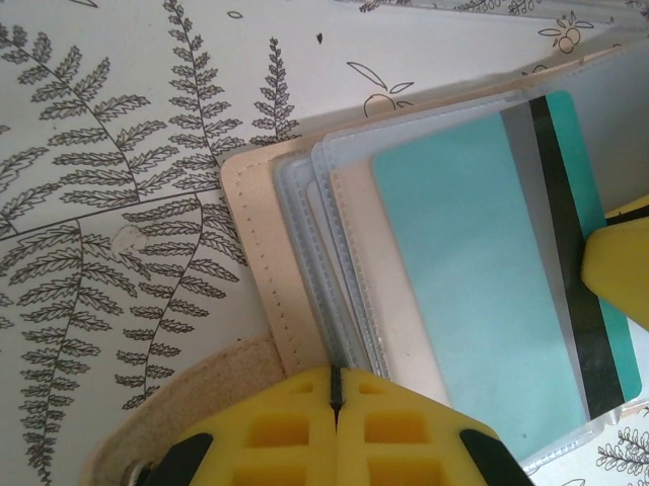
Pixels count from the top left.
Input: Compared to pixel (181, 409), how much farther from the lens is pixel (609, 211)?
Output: 2.3 cm
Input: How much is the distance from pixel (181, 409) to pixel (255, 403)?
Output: 2.7 cm
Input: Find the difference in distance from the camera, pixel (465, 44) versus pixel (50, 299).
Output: 2.4 cm
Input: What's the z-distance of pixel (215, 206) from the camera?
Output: 9.1 cm
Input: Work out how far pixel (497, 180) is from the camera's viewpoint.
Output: 9.7 cm
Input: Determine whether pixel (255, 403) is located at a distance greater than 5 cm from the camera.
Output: yes
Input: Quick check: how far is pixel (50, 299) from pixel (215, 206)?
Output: 4.0 cm
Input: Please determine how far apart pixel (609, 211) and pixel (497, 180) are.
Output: 4.4 cm
